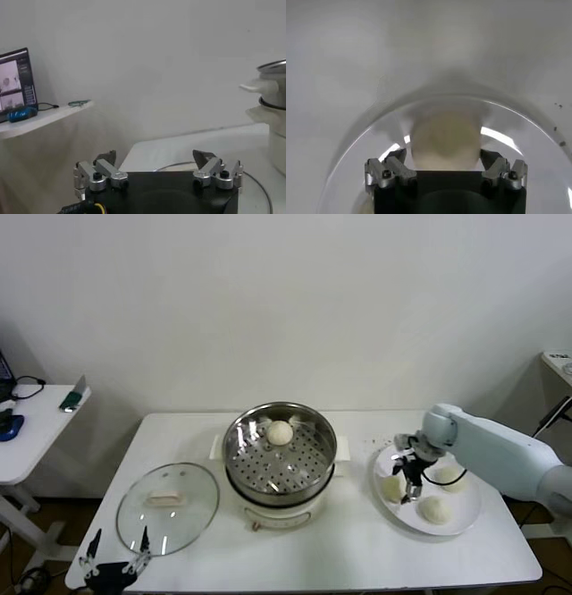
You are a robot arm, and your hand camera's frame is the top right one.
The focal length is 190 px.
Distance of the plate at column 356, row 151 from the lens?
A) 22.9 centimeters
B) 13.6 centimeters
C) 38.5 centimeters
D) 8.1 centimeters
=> A
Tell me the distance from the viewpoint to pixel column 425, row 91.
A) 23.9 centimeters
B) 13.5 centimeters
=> A
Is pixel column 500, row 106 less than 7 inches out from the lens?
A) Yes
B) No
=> B
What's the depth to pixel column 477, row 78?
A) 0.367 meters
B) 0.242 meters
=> B
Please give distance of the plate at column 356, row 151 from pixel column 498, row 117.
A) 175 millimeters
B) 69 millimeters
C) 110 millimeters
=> A
